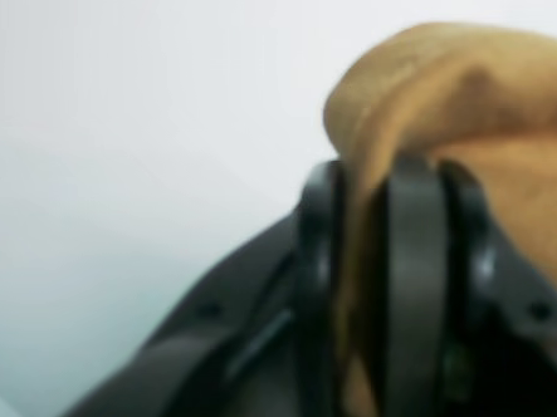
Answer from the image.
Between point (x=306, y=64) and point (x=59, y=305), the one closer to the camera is point (x=306, y=64).
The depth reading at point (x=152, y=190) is 626 millimetres.
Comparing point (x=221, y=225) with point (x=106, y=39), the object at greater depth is point (x=221, y=225).
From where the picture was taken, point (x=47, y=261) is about 670 millimetres away.
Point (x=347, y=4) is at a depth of 527 millimetres.
